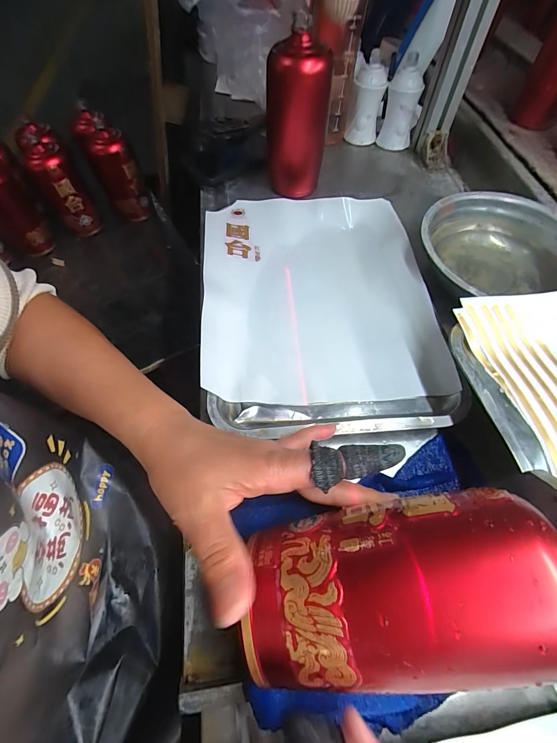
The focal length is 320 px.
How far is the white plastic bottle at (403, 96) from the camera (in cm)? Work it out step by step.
Opposite edges: (414, 51), (392, 151)
Real size: about 17.2 cm
Size in the image = sqrt((414 - 392)^2 + (151 - 51)^2) = 102 px
Depth = focal length * real size / size in the image = 320 * 17.2 / 102 = 54.0 cm
